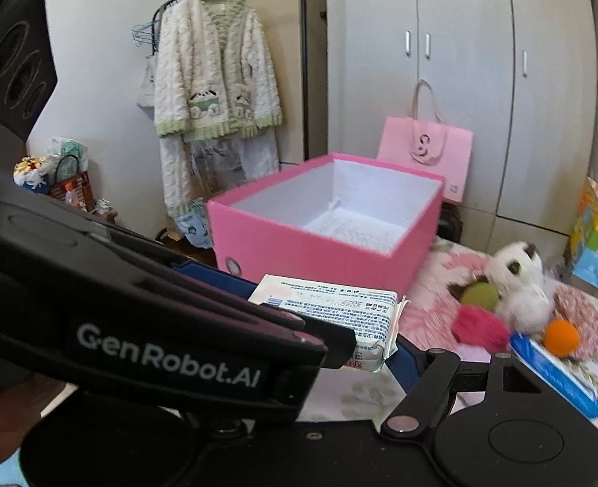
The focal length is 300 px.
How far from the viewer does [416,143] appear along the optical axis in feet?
3.019

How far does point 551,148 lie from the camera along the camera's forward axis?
0.741 m

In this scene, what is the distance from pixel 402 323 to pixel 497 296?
4.82 inches

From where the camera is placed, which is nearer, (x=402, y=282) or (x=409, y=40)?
(x=402, y=282)

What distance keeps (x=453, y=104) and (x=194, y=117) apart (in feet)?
3.072

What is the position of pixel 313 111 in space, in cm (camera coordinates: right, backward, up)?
(6.1, -126.2, 59.4)

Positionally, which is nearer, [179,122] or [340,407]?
[340,407]

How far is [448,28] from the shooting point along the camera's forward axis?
2.457 feet

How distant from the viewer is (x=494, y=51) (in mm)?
707

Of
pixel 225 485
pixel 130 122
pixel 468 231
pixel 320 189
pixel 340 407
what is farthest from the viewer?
pixel 130 122

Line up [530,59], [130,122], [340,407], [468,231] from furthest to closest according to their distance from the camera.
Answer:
[130,122] > [468,231] > [530,59] > [340,407]

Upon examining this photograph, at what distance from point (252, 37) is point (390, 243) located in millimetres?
1126

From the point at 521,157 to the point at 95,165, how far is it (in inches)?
73.72

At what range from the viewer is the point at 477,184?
3.125 ft

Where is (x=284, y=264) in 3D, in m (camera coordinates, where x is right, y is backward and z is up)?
(-0.013, -0.280, -0.020)

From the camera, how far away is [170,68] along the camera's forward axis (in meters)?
0.880

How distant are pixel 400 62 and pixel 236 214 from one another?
3.182ft

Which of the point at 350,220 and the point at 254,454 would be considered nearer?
the point at 254,454

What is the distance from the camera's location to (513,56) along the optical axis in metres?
0.676

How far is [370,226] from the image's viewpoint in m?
0.495

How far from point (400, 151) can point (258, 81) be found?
66.8 cm

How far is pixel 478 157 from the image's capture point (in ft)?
2.988

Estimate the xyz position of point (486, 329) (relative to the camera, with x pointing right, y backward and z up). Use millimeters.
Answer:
(178, -237, -79)
